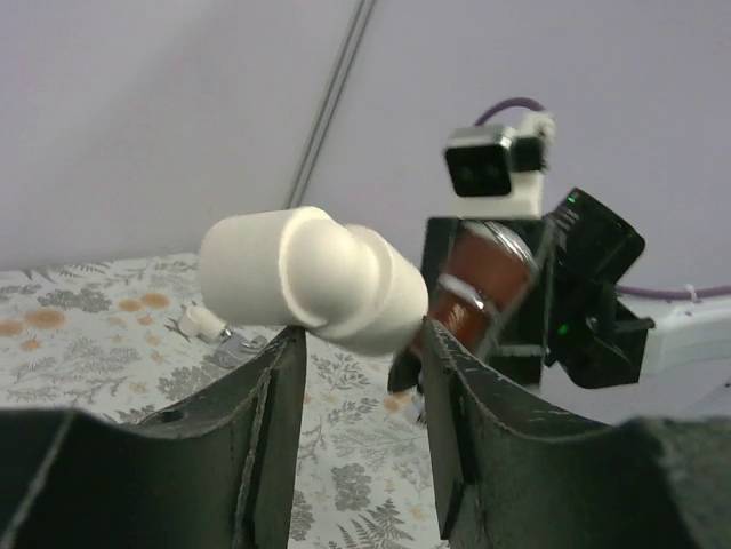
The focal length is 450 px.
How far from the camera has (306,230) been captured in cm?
12.2

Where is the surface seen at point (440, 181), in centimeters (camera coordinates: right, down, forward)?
(13.0, -18.0, 85.6)

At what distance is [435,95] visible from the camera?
83.7cm

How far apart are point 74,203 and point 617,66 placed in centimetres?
83.8

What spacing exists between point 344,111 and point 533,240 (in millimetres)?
775

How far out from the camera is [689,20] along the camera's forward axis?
0.632m

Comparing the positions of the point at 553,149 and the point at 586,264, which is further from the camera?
the point at 553,149

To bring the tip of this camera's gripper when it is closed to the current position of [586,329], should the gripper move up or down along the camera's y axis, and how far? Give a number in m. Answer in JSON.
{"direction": "down", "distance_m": 0.022}

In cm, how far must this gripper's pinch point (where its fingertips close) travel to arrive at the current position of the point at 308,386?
53.4

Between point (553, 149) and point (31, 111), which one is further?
point (553, 149)

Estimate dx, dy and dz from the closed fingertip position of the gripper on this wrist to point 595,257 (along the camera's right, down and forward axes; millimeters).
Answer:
(167, -33, 179)

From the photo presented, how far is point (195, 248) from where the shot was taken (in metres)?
0.875

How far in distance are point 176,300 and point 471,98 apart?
0.613 m

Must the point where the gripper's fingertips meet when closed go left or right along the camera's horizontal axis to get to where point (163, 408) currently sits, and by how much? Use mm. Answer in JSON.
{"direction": "left", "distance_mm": 36}

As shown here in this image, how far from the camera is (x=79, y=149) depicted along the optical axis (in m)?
0.605

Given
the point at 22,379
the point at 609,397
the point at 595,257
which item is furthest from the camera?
the point at 609,397

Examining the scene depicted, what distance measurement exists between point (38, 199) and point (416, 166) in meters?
0.616

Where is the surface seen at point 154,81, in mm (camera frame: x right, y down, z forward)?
(-313, -279, 638)

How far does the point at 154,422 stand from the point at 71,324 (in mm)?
605

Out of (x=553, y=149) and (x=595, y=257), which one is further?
(x=553, y=149)

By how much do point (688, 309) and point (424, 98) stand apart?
2.048ft

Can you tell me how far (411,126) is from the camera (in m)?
0.870

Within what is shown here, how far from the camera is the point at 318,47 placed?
849 millimetres

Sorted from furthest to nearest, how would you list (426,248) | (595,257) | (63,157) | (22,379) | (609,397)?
(609,397) > (63,157) > (22,379) > (595,257) > (426,248)

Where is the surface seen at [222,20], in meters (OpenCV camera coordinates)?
(-0.226, -0.385, 0.668)

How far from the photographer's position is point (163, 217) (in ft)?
2.545

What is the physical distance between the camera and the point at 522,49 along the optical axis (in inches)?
29.49
